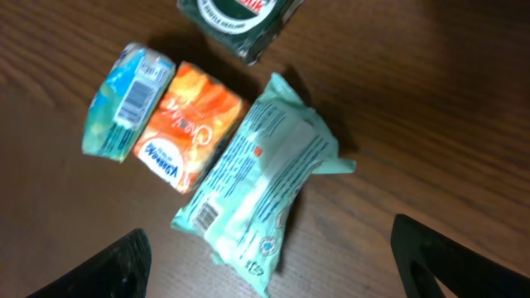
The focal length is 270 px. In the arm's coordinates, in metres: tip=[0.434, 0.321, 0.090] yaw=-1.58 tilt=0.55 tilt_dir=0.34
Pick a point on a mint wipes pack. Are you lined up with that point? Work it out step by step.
Mint wipes pack: at (282, 149)
Going straight down, the gripper lands at: (284, 217)
Offset right in the image ≈ 0.000 m
Offset up in the image ≈ 0.040 m
Image right, in the arm's axes = (cos(yaw), sin(yaw)) = (cos(-1.58), sin(-1.58)) = (-0.009, -1.000)
Image up, in the arm's axes = (-sin(yaw), cos(yaw)) = (1.000, -0.009)
Move = offset right × image right + offset up × image up = 0.000 × (-0.009, -1.000) + 0.040 × (1.000, -0.009) = (0.040, 0.000) m
New position = tip + move = (0.434, 0.321) + (0.040, 0.000) = (0.474, 0.321) m
Distance to move = √(0.040² + 0.000²) = 0.040 m
Lined up (within 0.02 m)? 0.040 ≥ 0.02, so no
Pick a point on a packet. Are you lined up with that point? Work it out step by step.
Packet: at (137, 81)
Going straight down, the gripper lands at: (284, 217)
Offset right in the image ≈ -0.090 m
Offset up in the image ≈ 0.082 m
Image right, in the arm's axes = (cos(yaw), sin(yaw)) = (cos(-1.58), sin(-1.58)) = (-0.009, -1.000)
Image up, in the arm's axes = (-sin(yaw), cos(yaw)) = (1.000, -0.009)
Move = offset right × image right + offset up × image up = -0.090 × (-0.009, -1.000) + 0.082 × (1.000, -0.009) = (0.083, 0.089) m
New position = tip + move = (0.434, 0.321) + (0.083, 0.089) = (0.517, 0.410) m
Distance to move = √(0.083² + 0.089²) = 0.122 m
Lined up (within 0.02 m)? 0.122 ≥ 0.02, so no
